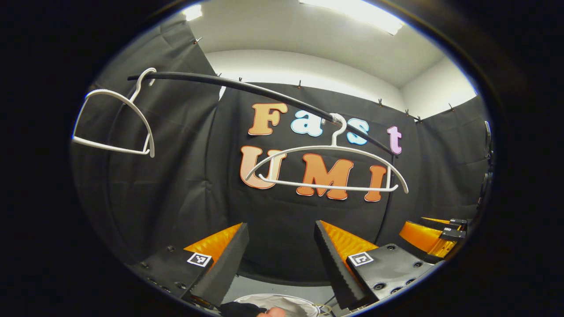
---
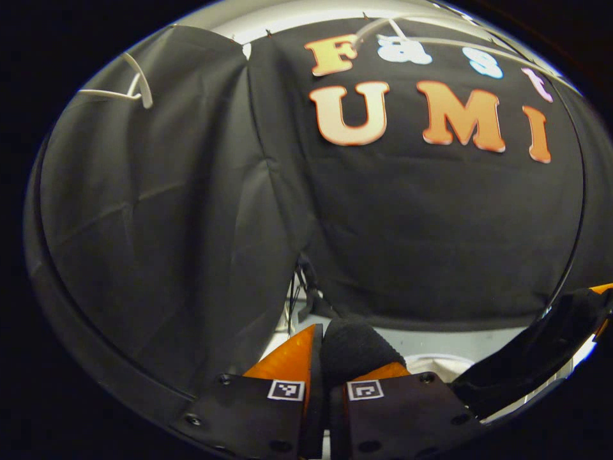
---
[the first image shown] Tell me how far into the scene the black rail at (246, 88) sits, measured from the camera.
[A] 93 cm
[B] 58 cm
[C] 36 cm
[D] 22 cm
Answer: D
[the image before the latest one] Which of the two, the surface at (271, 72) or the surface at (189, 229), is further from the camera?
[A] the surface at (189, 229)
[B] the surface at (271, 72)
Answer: B
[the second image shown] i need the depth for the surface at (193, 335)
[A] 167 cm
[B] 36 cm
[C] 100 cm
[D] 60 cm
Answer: D
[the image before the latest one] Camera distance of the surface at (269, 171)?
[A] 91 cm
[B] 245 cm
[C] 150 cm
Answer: A
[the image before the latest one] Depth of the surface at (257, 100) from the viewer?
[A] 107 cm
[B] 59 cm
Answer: A
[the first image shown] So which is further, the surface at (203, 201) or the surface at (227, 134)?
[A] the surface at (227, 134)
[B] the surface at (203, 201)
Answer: A
